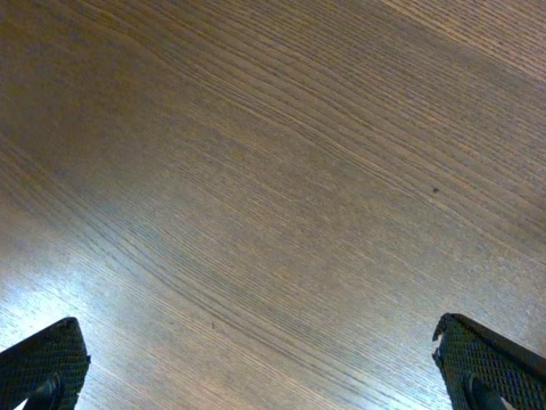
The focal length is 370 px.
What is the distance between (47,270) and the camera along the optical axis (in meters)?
0.333

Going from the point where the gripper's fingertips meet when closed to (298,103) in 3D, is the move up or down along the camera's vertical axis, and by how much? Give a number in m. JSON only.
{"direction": "up", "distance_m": 0.109}

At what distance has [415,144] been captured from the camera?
0.864 ft

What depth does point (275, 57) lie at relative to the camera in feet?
0.886

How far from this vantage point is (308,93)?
270mm

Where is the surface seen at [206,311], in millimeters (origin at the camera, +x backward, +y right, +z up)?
(-312, -57, -90)

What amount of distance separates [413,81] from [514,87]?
65mm

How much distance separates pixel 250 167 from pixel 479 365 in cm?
22.5

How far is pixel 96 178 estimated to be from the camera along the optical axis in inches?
12.21

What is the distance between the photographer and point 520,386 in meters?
0.067

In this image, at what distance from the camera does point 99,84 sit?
29.7cm

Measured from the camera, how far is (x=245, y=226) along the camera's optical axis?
0.964 ft

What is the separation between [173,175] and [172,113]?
1.95 inches

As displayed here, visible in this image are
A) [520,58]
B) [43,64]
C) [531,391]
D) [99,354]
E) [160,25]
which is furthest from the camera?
[99,354]

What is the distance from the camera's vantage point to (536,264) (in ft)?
0.859

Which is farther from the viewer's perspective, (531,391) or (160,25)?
(160,25)

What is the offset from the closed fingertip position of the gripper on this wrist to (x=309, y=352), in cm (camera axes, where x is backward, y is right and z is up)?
(-20.6, 3.3, -8.6)

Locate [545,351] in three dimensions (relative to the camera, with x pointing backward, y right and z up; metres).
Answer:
(-0.270, 0.199, -0.107)

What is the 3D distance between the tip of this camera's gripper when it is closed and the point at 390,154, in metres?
0.205

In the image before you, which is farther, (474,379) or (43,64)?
(43,64)

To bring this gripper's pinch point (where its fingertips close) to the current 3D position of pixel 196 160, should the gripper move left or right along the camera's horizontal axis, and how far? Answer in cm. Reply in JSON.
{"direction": "left", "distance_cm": 5.8}

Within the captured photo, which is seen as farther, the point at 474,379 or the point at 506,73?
the point at 506,73

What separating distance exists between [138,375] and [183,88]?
10.12 inches

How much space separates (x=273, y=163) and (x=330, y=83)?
71mm

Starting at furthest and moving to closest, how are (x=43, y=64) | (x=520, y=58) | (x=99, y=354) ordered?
(x=99, y=354) > (x=43, y=64) > (x=520, y=58)

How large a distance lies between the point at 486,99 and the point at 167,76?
0.231m

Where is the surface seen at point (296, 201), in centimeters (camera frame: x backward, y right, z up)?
(-28.4, 1.8, 0.3)
